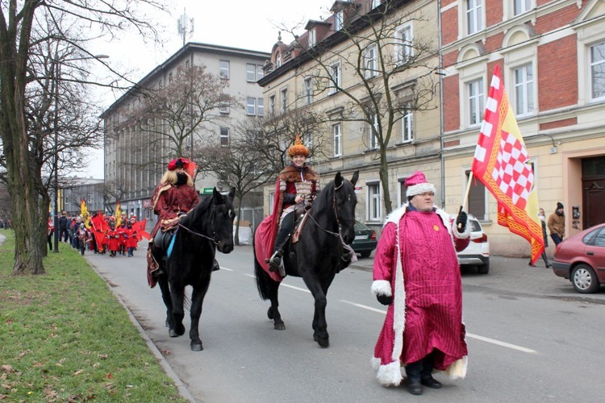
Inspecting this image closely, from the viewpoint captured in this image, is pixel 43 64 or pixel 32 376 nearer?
pixel 32 376

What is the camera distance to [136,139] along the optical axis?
6041cm

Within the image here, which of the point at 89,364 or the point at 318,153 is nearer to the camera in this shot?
the point at 89,364

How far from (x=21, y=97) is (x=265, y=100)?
98.3ft

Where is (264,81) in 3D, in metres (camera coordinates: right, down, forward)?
(-2.98, -9.38, 42.03)

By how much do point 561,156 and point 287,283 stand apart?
11175 mm

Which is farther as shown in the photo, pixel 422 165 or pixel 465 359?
pixel 422 165

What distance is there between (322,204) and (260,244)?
4.95ft

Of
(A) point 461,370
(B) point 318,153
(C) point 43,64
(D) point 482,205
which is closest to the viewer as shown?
(A) point 461,370

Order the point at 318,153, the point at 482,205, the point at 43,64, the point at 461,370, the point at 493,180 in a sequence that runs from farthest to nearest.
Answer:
the point at 318,153
the point at 482,205
the point at 43,64
the point at 493,180
the point at 461,370

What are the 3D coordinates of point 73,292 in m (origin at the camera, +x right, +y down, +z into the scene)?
(-4.34, 1.74, 10.26)

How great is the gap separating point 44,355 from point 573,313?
26.7 ft

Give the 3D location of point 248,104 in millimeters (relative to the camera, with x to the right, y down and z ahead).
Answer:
(-5782, -10477, 58250)

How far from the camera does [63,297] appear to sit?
958 cm

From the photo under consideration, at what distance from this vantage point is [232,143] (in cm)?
3344

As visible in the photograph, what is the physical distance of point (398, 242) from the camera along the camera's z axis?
467cm

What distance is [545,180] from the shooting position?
19.0 m

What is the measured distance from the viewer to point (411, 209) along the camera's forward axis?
482cm

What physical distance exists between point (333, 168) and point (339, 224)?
27391 mm

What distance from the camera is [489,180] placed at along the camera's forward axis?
6.61 meters

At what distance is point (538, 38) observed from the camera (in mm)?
19078

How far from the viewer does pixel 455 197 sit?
2303 cm

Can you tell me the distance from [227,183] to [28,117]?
16.9 metres
